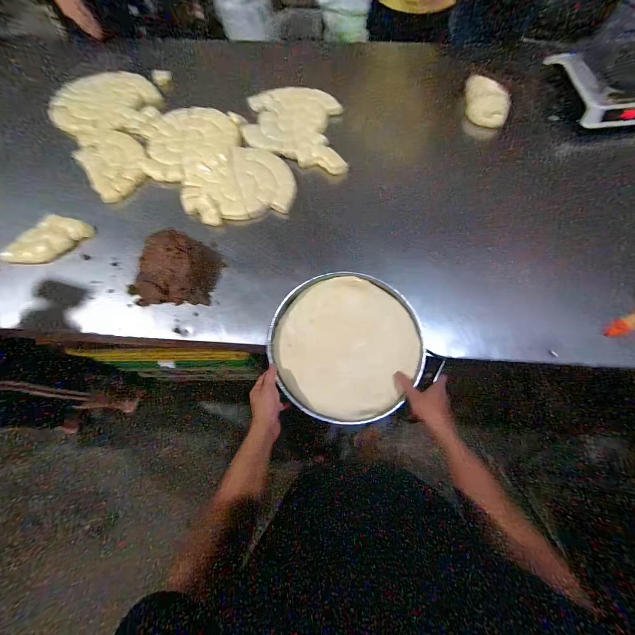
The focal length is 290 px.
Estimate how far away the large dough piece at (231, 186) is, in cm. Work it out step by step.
Endpoints: (180, 195), (294, 176)
True size ~ 32.9 cm
Apparent size = sqrt((294 - 180)**2 + (195 - 176)**2) = 116 px
Depth = focal length * true size / apparent size = 290 * 32.9 / 116 = 82.2 cm
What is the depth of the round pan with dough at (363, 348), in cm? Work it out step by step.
Endpoints: (302, 283), (390, 415)
True size ~ 34.4 cm
Apparent size = sqrt((390 - 302)**2 + (415 - 283)**2) = 159 px
Depth = focal length * true size / apparent size = 290 * 34.4 / 159 = 62.7 cm
